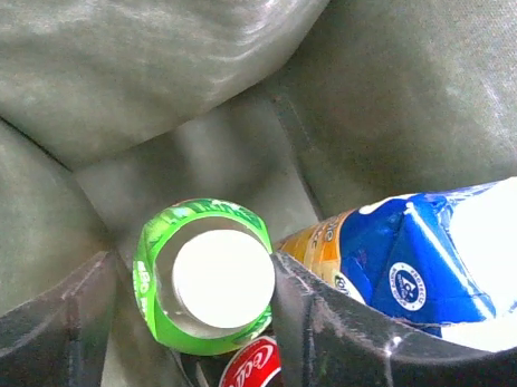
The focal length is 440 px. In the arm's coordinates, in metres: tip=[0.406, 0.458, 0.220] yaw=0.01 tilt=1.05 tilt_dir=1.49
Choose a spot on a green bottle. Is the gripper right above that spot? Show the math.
Green bottle: pixel (204, 286)
Going straight down, the gripper lands at: (191, 259)
Gap right in the image ≈ 0.001 m
Gap up in the image ≈ -0.008 m
Image right, in the arm's axes = (cos(yaw), sin(yaw)) = (cos(0.01), sin(0.01)) = (1.000, 0.010)
Image up, in the arm's axes = (-sin(yaw), cos(yaw)) = (-0.010, 1.000)
Move = gap right × image right + gap up × image up = 0.001 × (1.000, 0.010) + (-0.008) × (-0.010, 1.000) = (0.001, -0.008) m
Target = tip + move = (0.406, 0.458) + (0.001, -0.008) = (0.407, 0.450) m
Length of the move = √(0.001² + (-0.008)²) = 0.008 m
Lined up (within 0.02 m)? 0.008 < 0.02, so yes
